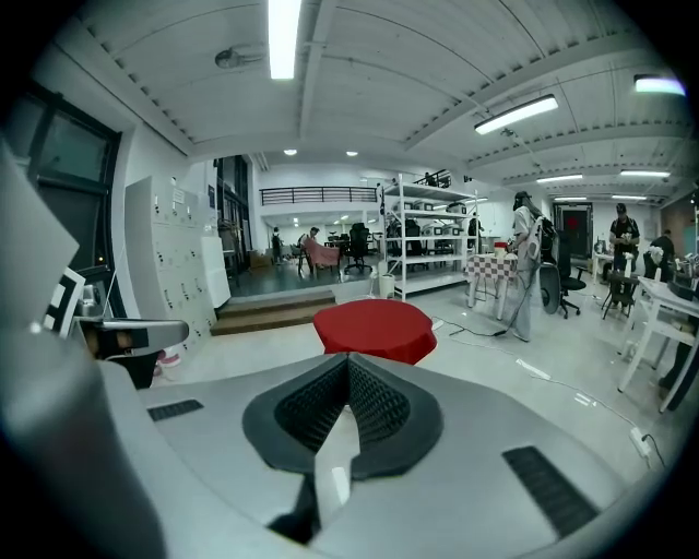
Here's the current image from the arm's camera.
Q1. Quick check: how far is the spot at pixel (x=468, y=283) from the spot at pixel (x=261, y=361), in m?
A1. It's about 3.797 m.

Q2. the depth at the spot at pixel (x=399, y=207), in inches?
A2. Maybe 94.1 in.

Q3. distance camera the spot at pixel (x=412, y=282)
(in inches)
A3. Roughly 107.8 in.

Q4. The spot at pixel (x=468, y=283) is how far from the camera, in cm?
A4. The spot at pixel (x=468, y=283) sits about 306.8 cm away.

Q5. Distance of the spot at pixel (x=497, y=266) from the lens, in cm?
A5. The spot at pixel (x=497, y=266) sits about 154.0 cm away.

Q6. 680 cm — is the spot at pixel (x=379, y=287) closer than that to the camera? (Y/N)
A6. Y

